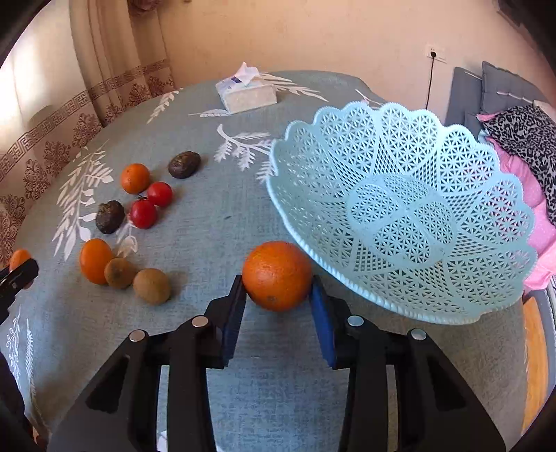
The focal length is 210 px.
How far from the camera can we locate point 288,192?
0.134 metres

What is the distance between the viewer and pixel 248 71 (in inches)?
12.89

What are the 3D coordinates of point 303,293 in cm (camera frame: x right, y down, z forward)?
(1.4, 3.3, 10.6)

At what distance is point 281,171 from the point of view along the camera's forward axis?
0.470 feet

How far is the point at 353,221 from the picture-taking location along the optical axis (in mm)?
165

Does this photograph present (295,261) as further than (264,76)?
No

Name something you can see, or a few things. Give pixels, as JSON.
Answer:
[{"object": "blue basket", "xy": [492, 277]}]

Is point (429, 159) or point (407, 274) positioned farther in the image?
point (429, 159)

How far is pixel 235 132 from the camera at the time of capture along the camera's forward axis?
28.3 centimetres

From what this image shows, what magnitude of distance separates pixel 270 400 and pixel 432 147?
0.259 m

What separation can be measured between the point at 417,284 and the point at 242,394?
0.125 meters

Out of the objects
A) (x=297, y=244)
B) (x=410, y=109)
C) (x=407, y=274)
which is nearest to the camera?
(x=407, y=274)

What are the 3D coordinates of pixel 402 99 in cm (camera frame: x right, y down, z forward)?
(77.2, -77.8, 95.6)

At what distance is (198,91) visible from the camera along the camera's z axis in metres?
0.446

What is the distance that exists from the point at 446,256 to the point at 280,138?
9.01 inches

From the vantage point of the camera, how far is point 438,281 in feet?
0.364

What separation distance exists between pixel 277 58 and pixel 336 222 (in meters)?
1.118

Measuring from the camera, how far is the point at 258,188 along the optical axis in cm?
20.2
